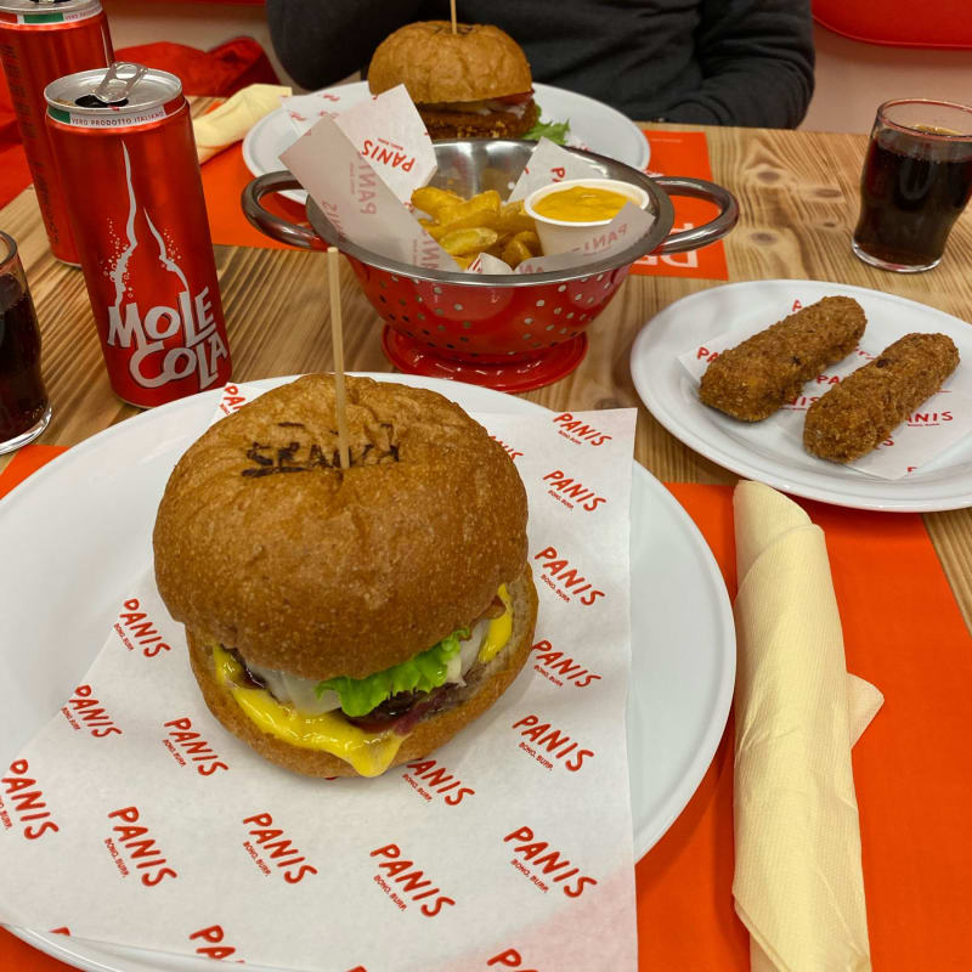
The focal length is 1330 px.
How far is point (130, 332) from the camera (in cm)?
56.3
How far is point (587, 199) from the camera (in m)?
0.62
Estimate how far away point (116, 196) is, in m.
0.53
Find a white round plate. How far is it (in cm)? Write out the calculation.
Location: (549, 100)
Opposite edges: (243, 140), (633, 125)
Size in pixels = √((633 - 243)² + (140 - 125)²) = 390 px
True size ≈ 24.5 cm
Distance from the camera = focal length × true size / size in pixels = 1330 × 24.5 / 390 = 83.6 cm
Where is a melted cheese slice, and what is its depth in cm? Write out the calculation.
Location: (334, 723)
Opposite edges: (256, 725), (509, 638)
Size in pixels = √((509 - 256)² + (725 - 638)²) = 268 px
True size ≈ 9.2 cm
Distance from the camera = focal length × true size / size in pixels = 1330 × 9.2 / 268 = 45.7 cm
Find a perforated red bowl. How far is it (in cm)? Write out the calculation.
Location: (491, 304)
Opposite edges: (258, 227), (732, 227)
Size in pixels = 732 - 258 = 474 px
True size ≈ 21.1 cm
Distance from the camera = focal length × true size / size in pixels = 1330 × 21.1 / 474 = 59.2 cm
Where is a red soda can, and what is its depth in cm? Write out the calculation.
Location: (140, 229)
Opposite edges: (103, 68), (176, 396)
Size in pixels = √((176 - 103)² + (396 - 68)²) = 336 px
True size ≈ 13.7 cm
Distance from the camera = focal length × true size / size in pixels = 1330 × 13.7 / 336 = 54.2 cm
